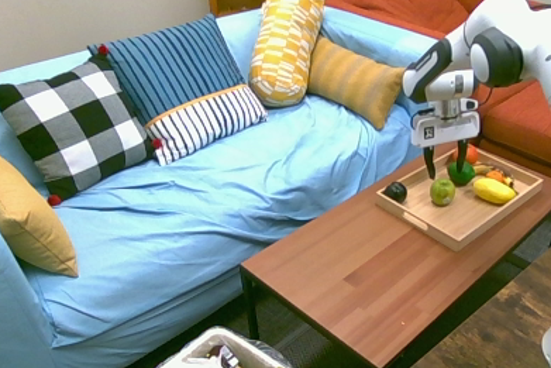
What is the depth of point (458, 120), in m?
1.484
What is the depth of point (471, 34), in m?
1.104
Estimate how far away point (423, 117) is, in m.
1.450
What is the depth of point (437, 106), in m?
1.434
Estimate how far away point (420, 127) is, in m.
1.437
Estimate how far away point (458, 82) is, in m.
1.318
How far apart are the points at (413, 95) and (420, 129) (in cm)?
13.9
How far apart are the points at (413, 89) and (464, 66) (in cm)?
17.3
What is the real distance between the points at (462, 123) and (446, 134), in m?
0.059
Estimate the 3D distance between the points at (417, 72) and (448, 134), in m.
0.253
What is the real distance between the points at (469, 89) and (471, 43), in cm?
23.2
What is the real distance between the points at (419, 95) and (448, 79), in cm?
7.9
